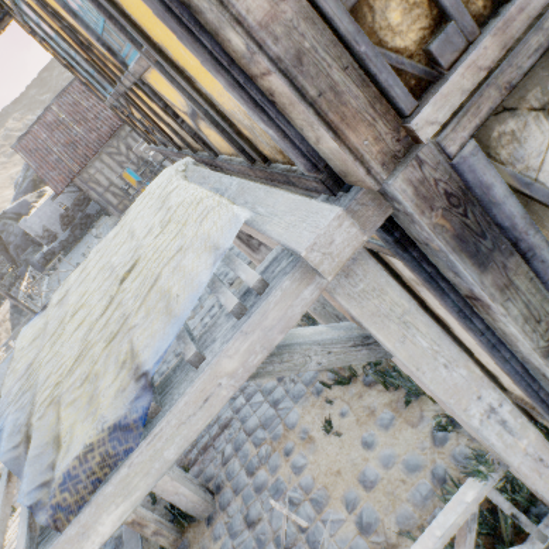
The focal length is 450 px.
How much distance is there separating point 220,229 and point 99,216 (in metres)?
25.8

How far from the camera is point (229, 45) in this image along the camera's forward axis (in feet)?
5.42

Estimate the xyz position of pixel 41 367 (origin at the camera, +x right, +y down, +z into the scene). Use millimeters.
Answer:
(-1691, 670, 3137)

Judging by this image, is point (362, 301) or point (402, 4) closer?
point (402, 4)

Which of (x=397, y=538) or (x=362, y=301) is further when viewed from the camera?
(x=397, y=538)

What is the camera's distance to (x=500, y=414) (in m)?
2.79

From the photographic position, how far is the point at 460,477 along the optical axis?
417 centimetres

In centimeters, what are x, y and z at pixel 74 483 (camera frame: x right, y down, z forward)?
(-86, 88, 190)

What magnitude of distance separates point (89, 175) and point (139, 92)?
59.6 feet

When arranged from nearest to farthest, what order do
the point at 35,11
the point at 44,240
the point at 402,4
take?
the point at 402,4 → the point at 35,11 → the point at 44,240

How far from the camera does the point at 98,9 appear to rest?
219 centimetres

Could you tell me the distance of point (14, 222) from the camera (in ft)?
111

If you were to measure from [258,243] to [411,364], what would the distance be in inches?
108

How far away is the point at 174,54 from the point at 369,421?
4190 millimetres

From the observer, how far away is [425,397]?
4.81 meters

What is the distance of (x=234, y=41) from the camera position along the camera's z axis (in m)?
1.59

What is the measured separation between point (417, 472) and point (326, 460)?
3.30 feet

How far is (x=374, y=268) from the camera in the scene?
85.3 inches

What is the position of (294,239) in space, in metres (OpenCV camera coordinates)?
(0.07, -0.16, 1.99)

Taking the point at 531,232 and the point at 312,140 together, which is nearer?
the point at 312,140

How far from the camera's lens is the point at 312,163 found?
202 cm

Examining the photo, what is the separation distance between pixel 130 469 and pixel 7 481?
1.11m

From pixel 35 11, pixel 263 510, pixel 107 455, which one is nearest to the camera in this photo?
pixel 107 455
